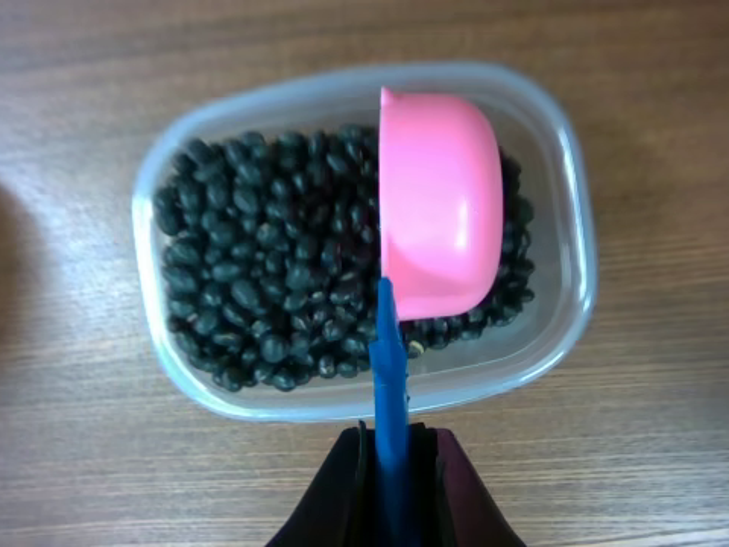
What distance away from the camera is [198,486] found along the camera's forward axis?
0.849 ft

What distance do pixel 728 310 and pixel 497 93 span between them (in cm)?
16.5

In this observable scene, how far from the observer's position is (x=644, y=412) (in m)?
0.232

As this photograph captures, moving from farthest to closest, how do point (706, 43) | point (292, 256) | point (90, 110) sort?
1. point (90, 110)
2. point (706, 43)
3. point (292, 256)

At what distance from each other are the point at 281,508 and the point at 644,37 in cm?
29.6

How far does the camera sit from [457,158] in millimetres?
132

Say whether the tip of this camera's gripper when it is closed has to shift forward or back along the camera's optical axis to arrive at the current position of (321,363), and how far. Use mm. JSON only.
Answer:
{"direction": "forward", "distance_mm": 92}

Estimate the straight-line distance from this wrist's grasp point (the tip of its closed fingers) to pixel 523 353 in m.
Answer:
0.094

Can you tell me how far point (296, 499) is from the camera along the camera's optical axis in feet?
0.830

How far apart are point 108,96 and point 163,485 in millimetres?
201

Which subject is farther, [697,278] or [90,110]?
[90,110]

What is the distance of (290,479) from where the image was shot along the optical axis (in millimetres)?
253

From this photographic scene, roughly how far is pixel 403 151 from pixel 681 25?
19.1 cm

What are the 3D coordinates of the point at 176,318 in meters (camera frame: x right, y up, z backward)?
(-0.067, -0.016, -0.182)

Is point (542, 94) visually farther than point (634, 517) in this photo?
No

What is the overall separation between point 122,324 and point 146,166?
0.374ft

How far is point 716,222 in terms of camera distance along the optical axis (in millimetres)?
226

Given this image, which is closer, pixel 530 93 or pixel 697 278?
pixel 530 93

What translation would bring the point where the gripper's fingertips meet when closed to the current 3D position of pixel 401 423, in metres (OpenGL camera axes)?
(-0.001, 0.010, 0.015)

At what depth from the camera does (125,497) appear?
0.864 feet

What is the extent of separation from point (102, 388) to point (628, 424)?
0.267 meters

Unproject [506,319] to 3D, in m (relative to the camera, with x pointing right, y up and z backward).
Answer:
(0.060, -0.020, -0.204)

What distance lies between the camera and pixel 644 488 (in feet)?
0.766

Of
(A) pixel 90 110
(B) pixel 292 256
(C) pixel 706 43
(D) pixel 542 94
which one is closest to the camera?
(D) pixel 542 94

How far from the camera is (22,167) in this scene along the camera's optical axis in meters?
0.265

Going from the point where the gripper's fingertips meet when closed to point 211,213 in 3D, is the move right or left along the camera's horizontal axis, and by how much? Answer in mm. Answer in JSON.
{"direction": "left", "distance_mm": 61}

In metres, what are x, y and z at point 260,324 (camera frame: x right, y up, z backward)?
(-0.037, -0.018, -0.181)
